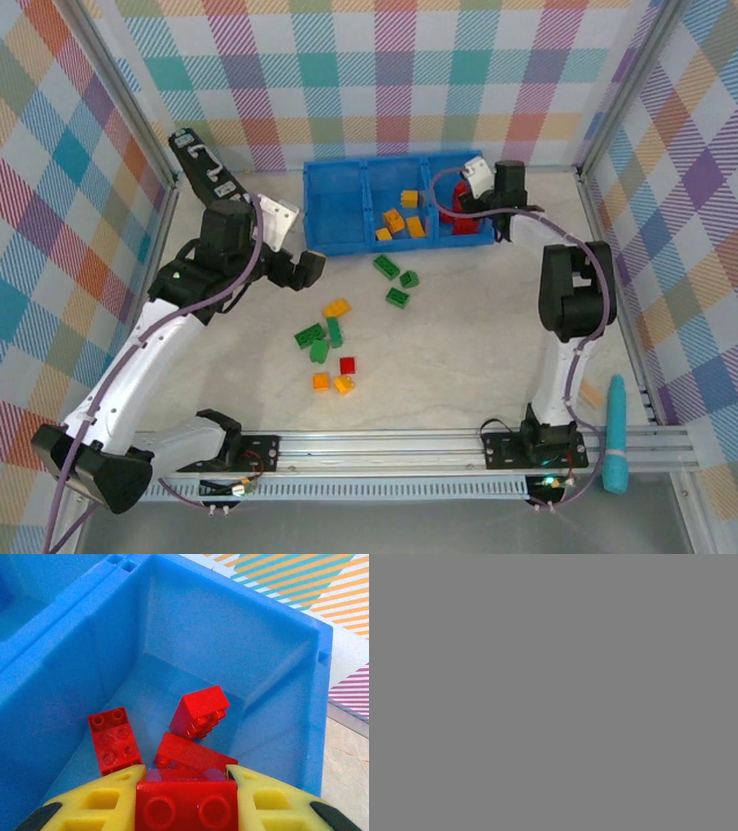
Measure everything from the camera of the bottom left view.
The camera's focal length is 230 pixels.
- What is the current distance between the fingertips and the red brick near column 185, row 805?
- About 2.4 cm from the red brick near column 185, row 805.
